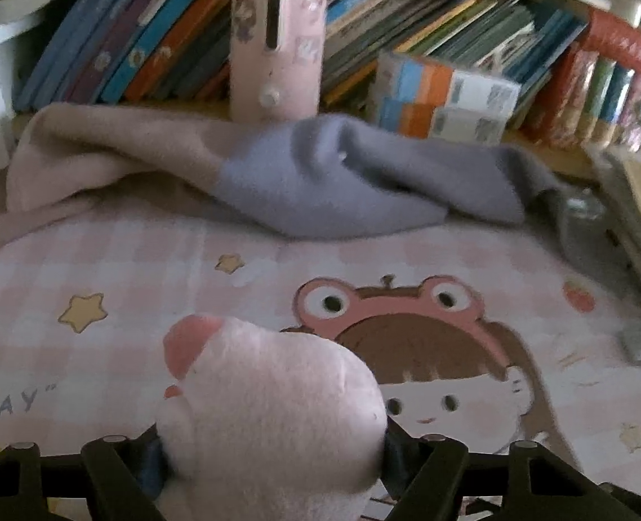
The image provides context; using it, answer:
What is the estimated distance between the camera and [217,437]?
10.0 cm

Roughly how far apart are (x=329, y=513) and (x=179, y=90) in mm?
449

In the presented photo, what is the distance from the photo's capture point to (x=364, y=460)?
10.5 cm

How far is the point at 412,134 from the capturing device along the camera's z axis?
421 millimetres

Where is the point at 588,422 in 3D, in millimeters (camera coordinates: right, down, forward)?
(195, 106, 239)

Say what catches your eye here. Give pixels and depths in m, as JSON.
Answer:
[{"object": "pink plush toy", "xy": [270, 412], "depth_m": 0.104}, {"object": "pink cartoon mat", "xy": [79, 265], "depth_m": 0.285}]

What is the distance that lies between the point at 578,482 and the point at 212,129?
1.068ft

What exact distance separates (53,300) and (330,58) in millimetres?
361

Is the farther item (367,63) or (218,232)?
(367,63)

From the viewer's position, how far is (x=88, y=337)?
0.785 feet

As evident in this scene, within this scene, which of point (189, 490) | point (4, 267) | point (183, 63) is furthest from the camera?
point (183, 63)

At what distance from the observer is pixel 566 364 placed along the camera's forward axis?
0.276 meters

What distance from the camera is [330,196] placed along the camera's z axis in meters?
0.318

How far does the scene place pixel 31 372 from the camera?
21.3 centimetres

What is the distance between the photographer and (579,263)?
0.367m

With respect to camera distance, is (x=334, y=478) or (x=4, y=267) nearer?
(x=334, y=478)

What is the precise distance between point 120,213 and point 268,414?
11.53 inches

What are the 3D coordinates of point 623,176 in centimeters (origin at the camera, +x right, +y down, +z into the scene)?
(32.5, -10.1, 36.0)
